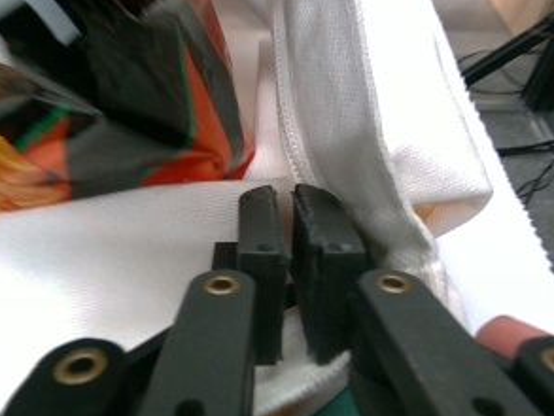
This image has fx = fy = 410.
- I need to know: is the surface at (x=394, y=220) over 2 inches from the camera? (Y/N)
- Y
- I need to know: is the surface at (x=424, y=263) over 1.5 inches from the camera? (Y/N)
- Y
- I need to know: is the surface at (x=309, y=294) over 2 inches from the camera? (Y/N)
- Y
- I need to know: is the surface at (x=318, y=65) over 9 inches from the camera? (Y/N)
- N
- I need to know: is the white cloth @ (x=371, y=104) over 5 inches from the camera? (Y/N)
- N
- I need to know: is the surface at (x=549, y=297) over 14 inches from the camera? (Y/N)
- N
